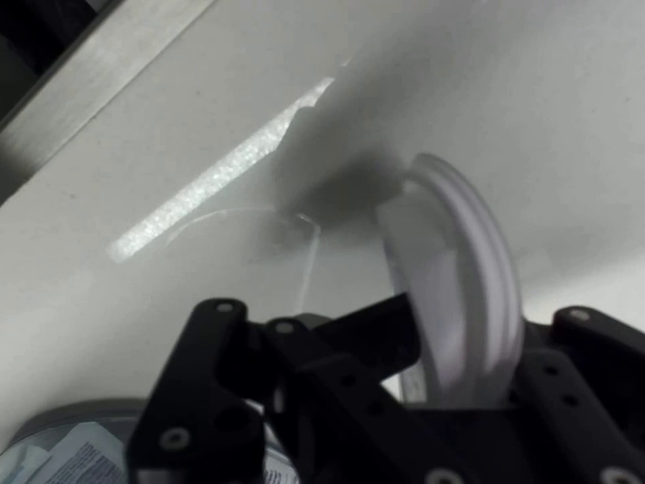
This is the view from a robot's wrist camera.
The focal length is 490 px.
Prompt: How far into the scene is the spot at (x=256, y=89), counting from the camera? No need to be exact.
Response: 15 centimetres

Prompt: How far does the spot at (x=152, y=237) lie from the point of view of this shot? No need to be exact.
Response: 18 centimetres

Prompt: which one closer to camera, the spot at (x=379, y=439) or the spot at (x=527, y=154)?
Response: the spot at (x=379, y=439)

Prompt: How far away does the spot at (x=643, y=78) sit from the point where this was shot? No need to be exact.
Response: 14 centimetres

Prompt: How far would I have to move to get from the white round lid located at (x=457, y=269) to the spot at (x=527, y=154) in a straight line? No need to be exact.
Response: 5 centimetres

